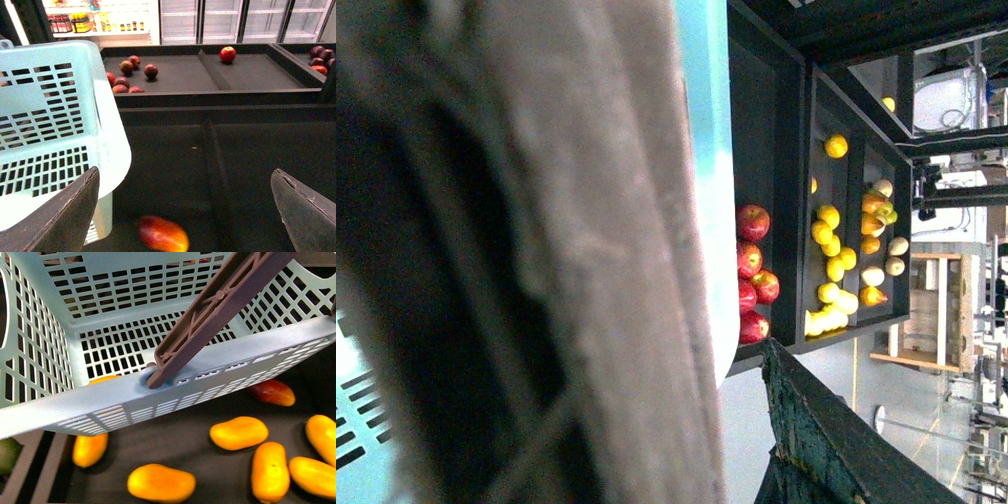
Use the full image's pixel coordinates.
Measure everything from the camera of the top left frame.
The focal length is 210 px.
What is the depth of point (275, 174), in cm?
9.7
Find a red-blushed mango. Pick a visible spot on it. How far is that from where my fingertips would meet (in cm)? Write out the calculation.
Where the fingertips would meet: pixel (184, 175), depth ≈ 10.0 cm
Red-blushed mango: pixel (163, 234), depth ≈ 42.5 cm
Ahead = object depth - fingertip depth = 42.5 - 10.0 = 32.5 cm
Right of the fingertips ≈ -1.8 cm
Down from the fingertips ≈ 19.4 cm
Distance = √(ahead² + right² + down²) = √(32.5² + (-1.8)² + 19.4²) = 37.9 cm
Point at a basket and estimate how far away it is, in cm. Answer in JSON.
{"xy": [63, 132], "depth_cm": 40.8}
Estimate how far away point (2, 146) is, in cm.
38.5
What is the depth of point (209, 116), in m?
0.761
